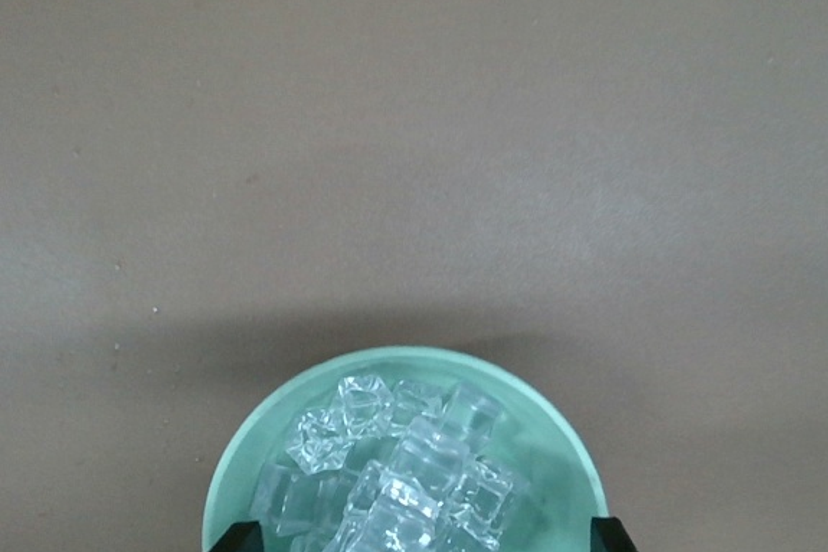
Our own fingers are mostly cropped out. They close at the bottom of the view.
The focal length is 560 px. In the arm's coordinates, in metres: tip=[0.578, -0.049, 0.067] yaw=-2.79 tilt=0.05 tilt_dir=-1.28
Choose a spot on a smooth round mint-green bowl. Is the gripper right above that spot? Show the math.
Smooth round mint-green bowl: pixel (555, 457)
Going straight down, the gripper lands at: (434, 478)
Error right in the image ≈ 0.043 m
Error up in the image ≈ 0.012 m
Image right, in the arm's axes = (cos(yaw), sin(yaw)) = (cos(-2.79), sin(-2.79)) = (-0.939, -0.344)
Image up, in the arm's axes = (-sin(yaw), cos(yaw)) = (0.344, -0.939)
Move = error right × image right + error up × image up = 0.043 × (-0.939, -0.344) + 0.012 × (0.344, -0.939) = (-0.036, -0.026) m
New position = tip + move = (0.578, -0.049) + (-0.036, -0.026) = (0.542, -0.075) m
Length of the move = √((-0.036)² + (-0.026)²) = 0.044 m
Lined up (within 0.02 m)? 0.044 ≥ 0.02, so no
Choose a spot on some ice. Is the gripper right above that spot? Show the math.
Ice: pixel (398, 521)
Going straight down, the gripper lands at: (434, 478)
Error right in the image ≈ -0.014 m
Error up in the image ≈ -0.016 m
Image right, in the arm's axes = (cos(yaw), sin(yaw)) = (cos(-2.79), sin(-2.79)) = (-0.939, -0.344)
Image up, in the arm's axes = (-sin(yaw), cos(yaw)) = (0.344, -0.939)
Move = error right × image right + error up × image up = -0.014 × (-0.939, -0.344) + (-0.016) × (0.344, -0.939) = (0.008, 0.020) m
New position = tip + move = (0.578, -0.049) + (0.008, 0.020) = (0.586, -0.029) m
Length of the move = √(0.008² + 0.020²) = 0.022 m
Lined up (within 0.02 m)? 0.022 ≥ 0.02, so no
